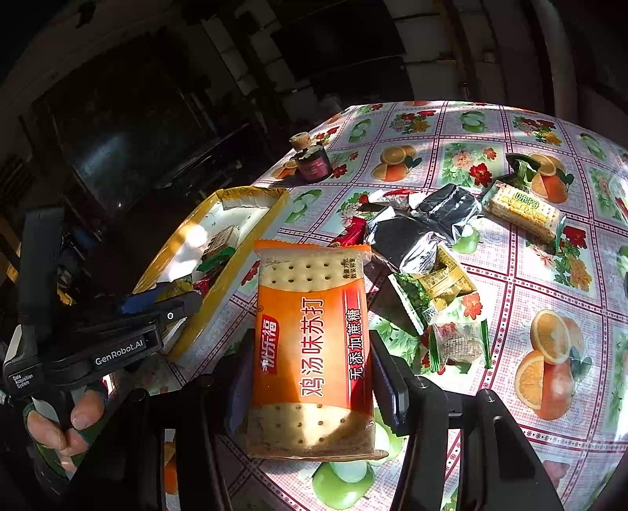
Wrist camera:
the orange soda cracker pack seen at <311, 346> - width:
2.0 inches
